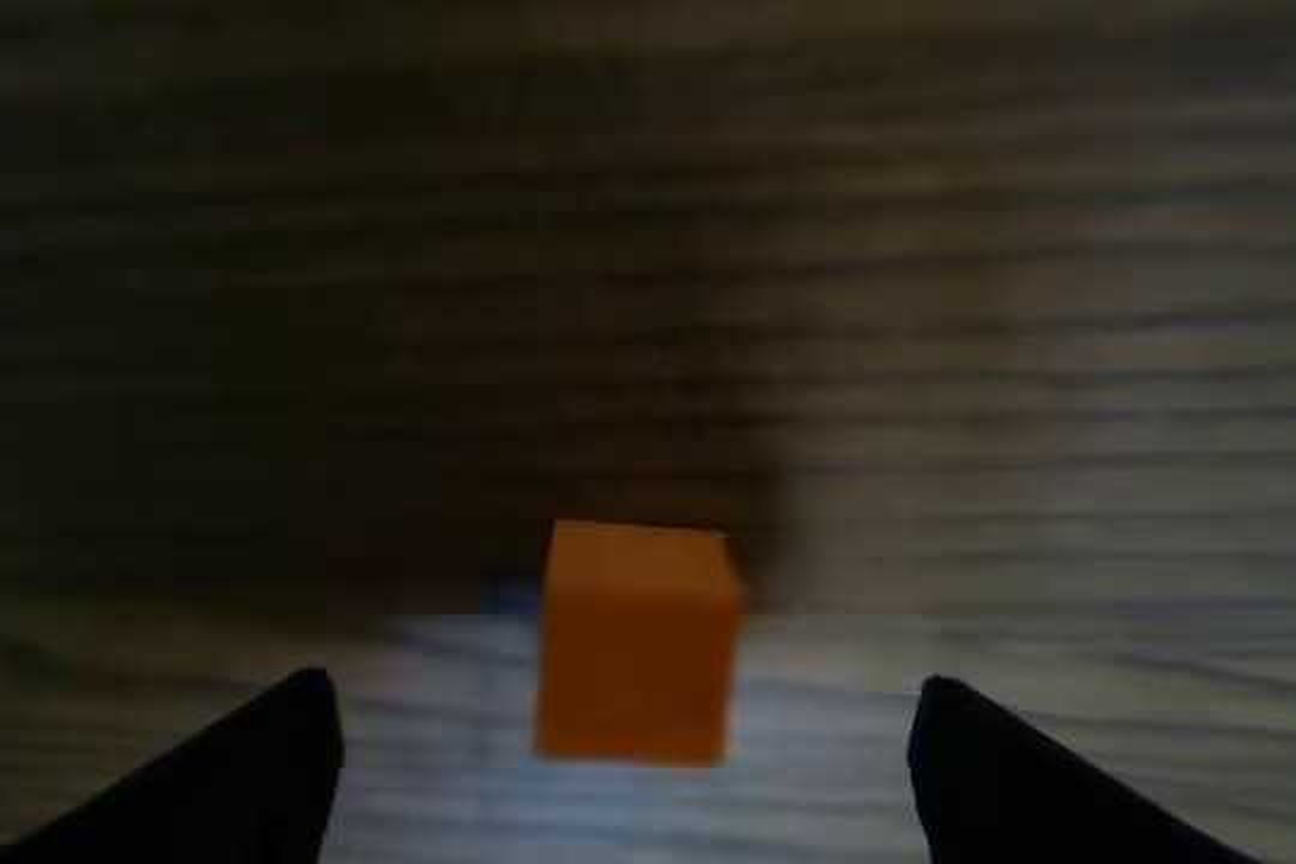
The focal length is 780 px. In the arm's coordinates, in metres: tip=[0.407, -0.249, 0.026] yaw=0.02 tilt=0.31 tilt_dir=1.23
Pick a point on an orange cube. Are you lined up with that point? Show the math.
Orange cube: at (642, 596)
Going straight down, the gripper lands at: (616, 695)
Error right in the image ≈ 0.003 m
Error up in the image ≈ 0.014 m
Image right, in the arm's axes = (cos(yaw), sin(yaw)) = (cos(0.02), sin(0.02)) = (1.000, 0.020)
Image up, in the arm's axes = (-sin(yaw), cos(yaw)) = (-0.020, 1.000)
Move = error right × image right + error up × image up = 0.003 × (1.000, 0.020) + 0.014 × (-0.020, 1.000) = (0.003, 0.014) m
Target = tip + move = (0.407, -0.249) + (0.003, 0.014) = (0.410, -0.235) m
Distance to move = √(0.003² + 0.014²) = 0.014 m
Lined up (within 0.02 m)? 0.014 < 0.02, so yes
